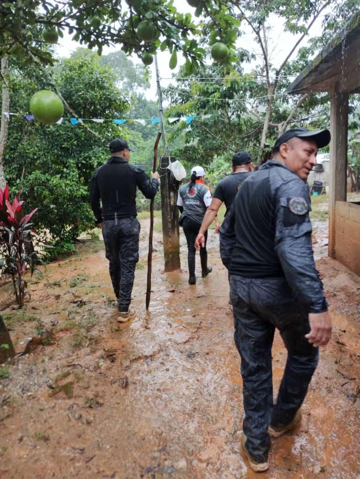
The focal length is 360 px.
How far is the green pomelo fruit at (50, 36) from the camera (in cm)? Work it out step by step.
Edge pixels: (51, 27), (51, 44)
Real size ≈ 12.0 cm
Size in pixels = 44 - 27 = 17 px
Distance from the camera = focal length · real size / size in pixels = 360 · 12.0 / 17 = 254.1 cm
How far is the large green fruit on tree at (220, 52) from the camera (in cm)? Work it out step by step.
Edge pixels: (220, 42), (220, 63)
Real size ≈ 13.0 cm
Size in pixels = 63 - 42 = 21 px
Distance from the camera = focal length · real size / size in pixels = 360 · 13.0 / 21 = 222.9 cm
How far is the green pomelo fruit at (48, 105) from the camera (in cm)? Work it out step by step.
Edge pixels: (29, 106), (63, 106)
Real size ≈ 20.7 cm
Size in pixels = 63 - 29 = 34 px
Distance from the camera = focal length · real size / size in pixels = 360 · 20.7 / 34 = 219.2 cm
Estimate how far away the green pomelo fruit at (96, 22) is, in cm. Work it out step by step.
Edge pixels: (95, 15), (95, 29)
Real size ≈ 9.5 cm
Size in pixels = 29 - 15 = 14 px
Distance from the camera = focal length · real size / size in pixels = 360 · 9.5 / 14 = 244.3 cm
